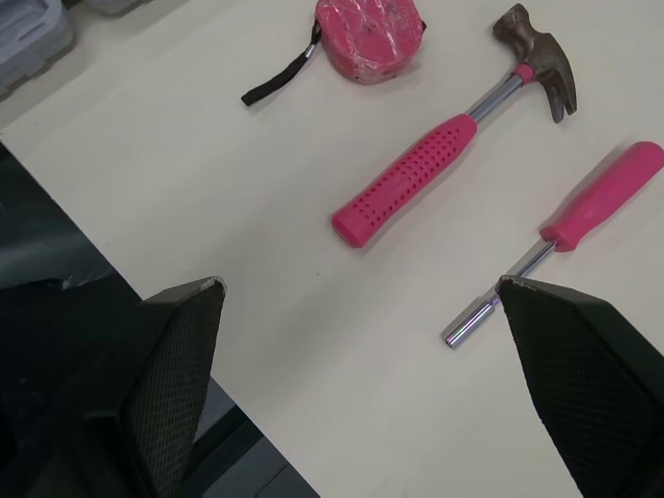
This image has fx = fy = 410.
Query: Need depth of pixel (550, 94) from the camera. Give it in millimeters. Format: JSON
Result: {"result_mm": 249}
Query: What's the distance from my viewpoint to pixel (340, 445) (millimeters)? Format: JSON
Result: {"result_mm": 221}
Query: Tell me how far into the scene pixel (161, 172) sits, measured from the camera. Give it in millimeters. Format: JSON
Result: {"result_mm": 225}
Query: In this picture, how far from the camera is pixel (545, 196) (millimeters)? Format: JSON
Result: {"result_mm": 246}
